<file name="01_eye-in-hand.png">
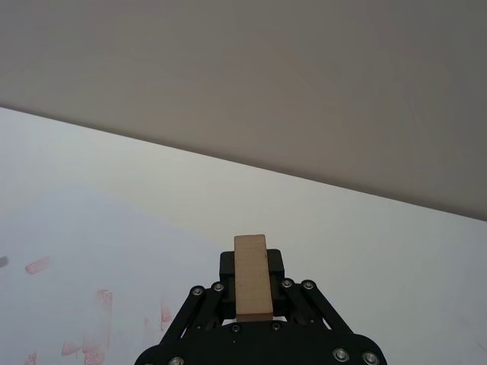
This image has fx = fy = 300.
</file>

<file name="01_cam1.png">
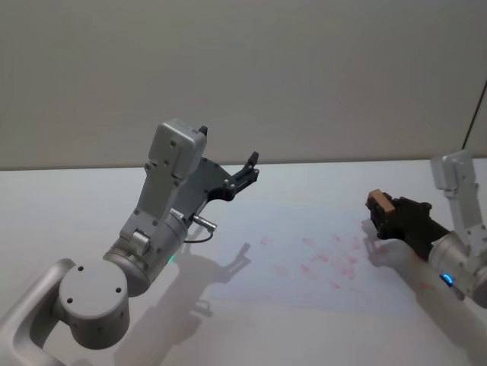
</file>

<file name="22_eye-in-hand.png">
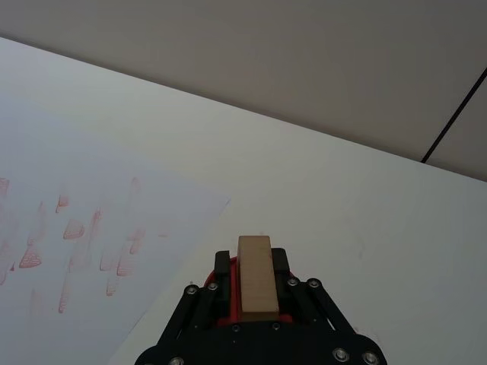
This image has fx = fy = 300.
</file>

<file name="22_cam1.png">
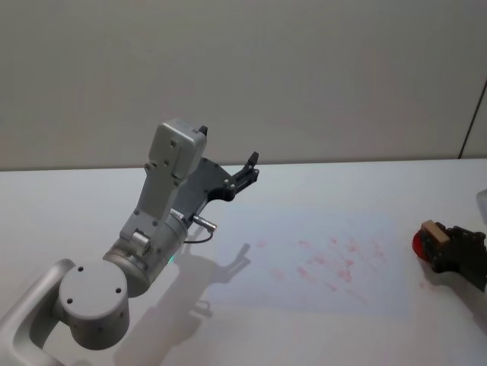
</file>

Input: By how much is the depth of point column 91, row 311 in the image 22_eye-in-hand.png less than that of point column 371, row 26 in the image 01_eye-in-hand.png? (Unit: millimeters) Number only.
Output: 66
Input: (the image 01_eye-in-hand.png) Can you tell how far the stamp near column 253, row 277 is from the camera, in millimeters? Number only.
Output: 142
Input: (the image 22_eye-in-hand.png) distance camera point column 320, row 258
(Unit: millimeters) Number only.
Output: 253
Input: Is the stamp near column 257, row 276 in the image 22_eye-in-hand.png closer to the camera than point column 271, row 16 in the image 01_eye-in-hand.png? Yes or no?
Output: Yes.
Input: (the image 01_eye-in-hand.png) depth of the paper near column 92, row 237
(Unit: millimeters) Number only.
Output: 291
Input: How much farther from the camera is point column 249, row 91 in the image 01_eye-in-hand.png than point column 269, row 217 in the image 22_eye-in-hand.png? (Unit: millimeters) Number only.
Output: 66
